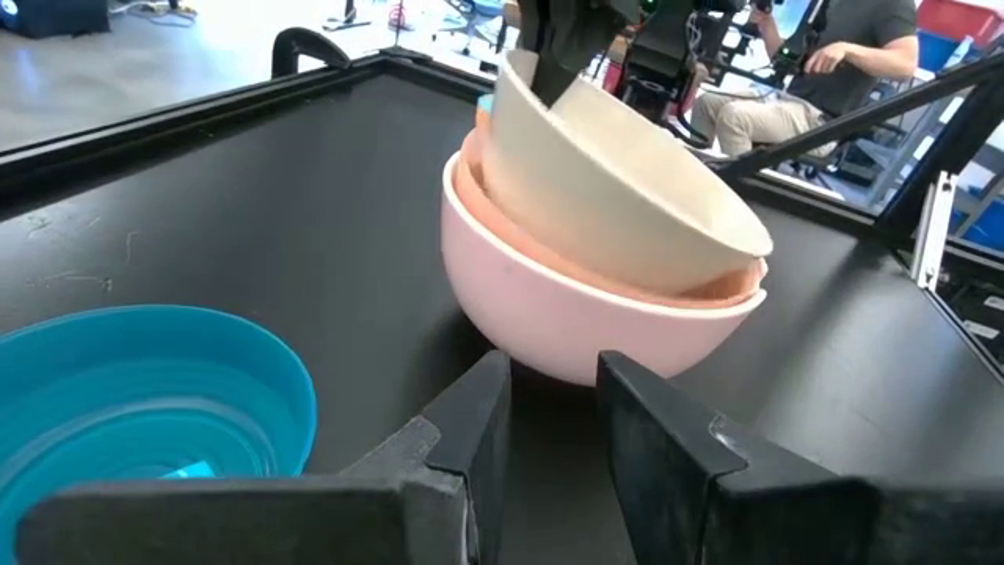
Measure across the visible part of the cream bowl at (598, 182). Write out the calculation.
Real size: about 12.4 cm
Edges: (491, 113), (731, 271)
Size in pixels = sqrt((731 - 491)^2 + (271 - 113)^2) = 287 px
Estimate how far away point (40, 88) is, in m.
2.168
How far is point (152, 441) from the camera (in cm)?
20.4
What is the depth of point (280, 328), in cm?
28.0
